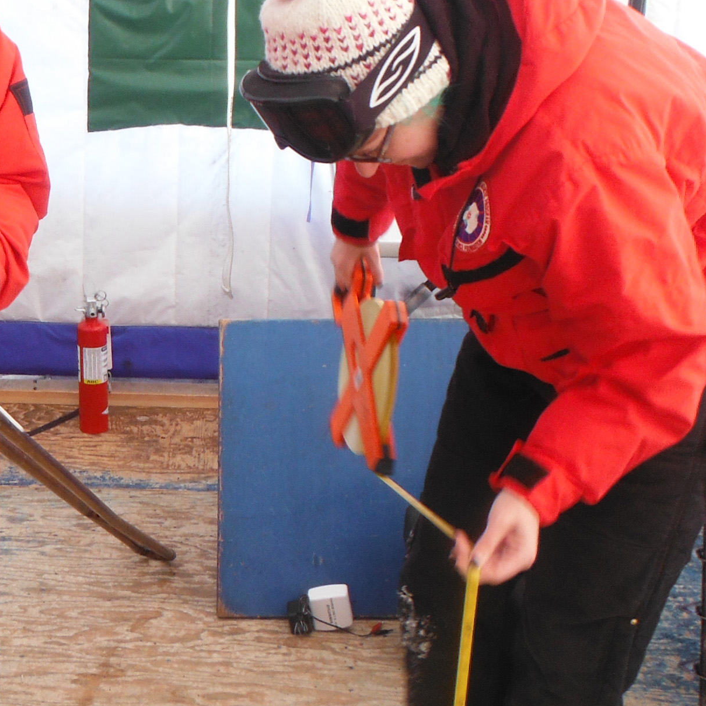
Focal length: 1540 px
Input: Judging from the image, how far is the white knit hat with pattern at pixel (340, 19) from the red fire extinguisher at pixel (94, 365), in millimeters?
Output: ~2736 mm
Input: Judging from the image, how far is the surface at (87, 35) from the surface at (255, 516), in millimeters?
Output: ~1572 mm
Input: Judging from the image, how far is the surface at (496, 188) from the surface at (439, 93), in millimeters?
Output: ~149 mm
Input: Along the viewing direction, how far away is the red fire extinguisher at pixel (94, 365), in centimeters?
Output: ~457.7 cm
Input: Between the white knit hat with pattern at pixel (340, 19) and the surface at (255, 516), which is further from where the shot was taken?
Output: the surface at (255, 516)
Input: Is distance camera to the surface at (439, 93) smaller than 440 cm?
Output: yes
